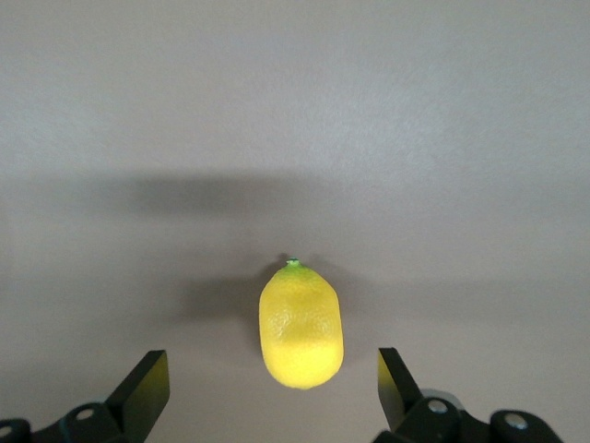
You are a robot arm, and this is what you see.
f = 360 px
What size is the lemon at <301, 323> along its longest edge?
[a] 24.6 centimeters
[b] 8.5 centimeters
[c] 5.0 centimeters
[d] 14.4 centimeters
b
Verify: width of the lemon at <301, 323> > 3 centimeters?
[a] Yes
[b] No
a
How far off is the lemon at <301, 323> from whoever took this picture?
[a] 44.7 centimeters
[b] 92.4 centimeters
[c] 191.0 centimeters
[d] 21.7 centimeters
d
